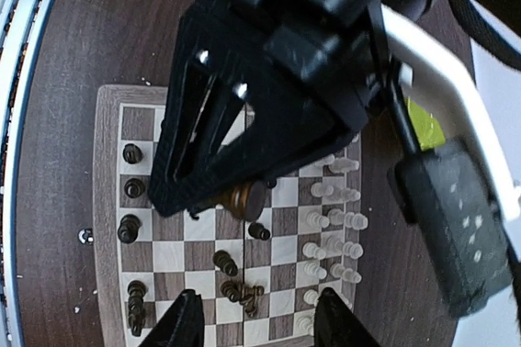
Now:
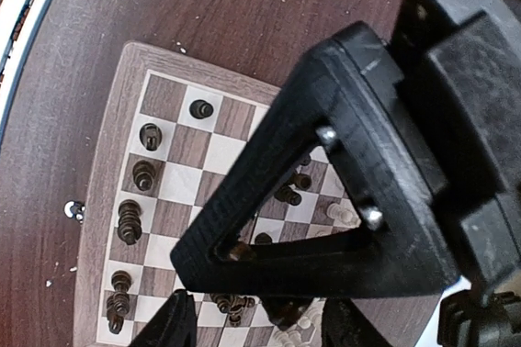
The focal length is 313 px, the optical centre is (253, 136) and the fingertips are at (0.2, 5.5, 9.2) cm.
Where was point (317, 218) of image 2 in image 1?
[303, 199]
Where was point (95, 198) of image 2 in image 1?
[99, 219]
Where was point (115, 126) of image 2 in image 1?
[104, 154]
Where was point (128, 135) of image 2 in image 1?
[116, 160]
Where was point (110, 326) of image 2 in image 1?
[132, 330]
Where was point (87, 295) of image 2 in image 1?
[110, 309]
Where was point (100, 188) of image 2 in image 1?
[102, 209]
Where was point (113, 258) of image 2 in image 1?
[125, 270]
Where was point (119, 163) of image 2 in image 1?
[114, 185]
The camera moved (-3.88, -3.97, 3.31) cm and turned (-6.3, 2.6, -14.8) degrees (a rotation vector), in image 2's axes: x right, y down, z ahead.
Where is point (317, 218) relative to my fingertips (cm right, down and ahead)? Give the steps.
Same point in image 1: (303, 199)
Lens distortion: small
Corrected for the turn = (303, 199) rotated by (6.3, -2.6, 14.8) degrees = (275, 173)
Shift in y = 173 - 218 = -45 px
Pixels from centre = 173 - 136 = 37 px
Depth = (focal length * move down - pixels from centre * move ahead) / shift = (313 * (-3.97) - 37 * 3.31) / (-45) = (-1242.61 - 122.47) / (-45) = -1365.08 / (-45) = 30.3 cm
Right of the camera ~ 6.4 cm
Down from the camera ~ 8.2 cm
From the fingertips = (right, down, depth) - fingertips = (6.4, 8.2, 30.3) - (0.2, 5.5, 9.2) = (6.2, 2.7, 21.1) cm
Between the fingers? no
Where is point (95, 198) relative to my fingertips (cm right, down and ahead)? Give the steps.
Same point in image 1: (99, 219)
Lens distortion: significant, but it mostly cancels in the depth
Corrected for the turn = (99, 219) rotated by (6.3, -2.6, 14.8) degrees = (72, 141)
Shift in y = 141 - 198 = -57 px
Pixels from centre = 141 - 136 = 5 px
Depth = (focal length * move down - pixels from centre * move ahead) / shift = (313 * (-3.97) - 5 * 3.31) / (-57) = (-1242.61 - 16.55) / (-57) = -1259.16 / (-57) = 22.1 cm
Right of the camera ~ -12.5 cm
Down from the camera ~ 4.9 cm
From the fingertips = (right, down, depth) - fingertips = (-12.5, 4.9, 22.1) - (0.2, 5.5, 9.2) = (-12.7, -0.6, 12.9) cm
Between the fingers? no
